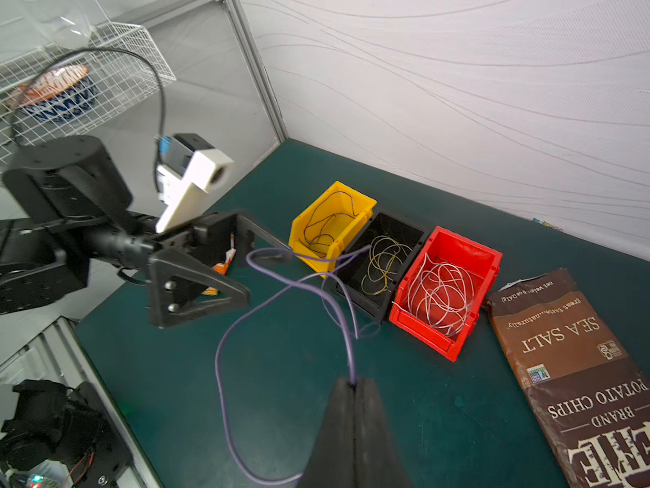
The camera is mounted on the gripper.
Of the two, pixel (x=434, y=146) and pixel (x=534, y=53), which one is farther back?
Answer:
pixel (x=434, y=146)
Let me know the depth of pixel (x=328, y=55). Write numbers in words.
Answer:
twenty-seven inches
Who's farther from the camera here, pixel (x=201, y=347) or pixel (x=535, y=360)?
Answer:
pixel (x=201, y=347)
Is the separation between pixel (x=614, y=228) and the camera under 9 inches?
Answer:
no
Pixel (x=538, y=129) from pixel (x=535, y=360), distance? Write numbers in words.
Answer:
fifteen inches
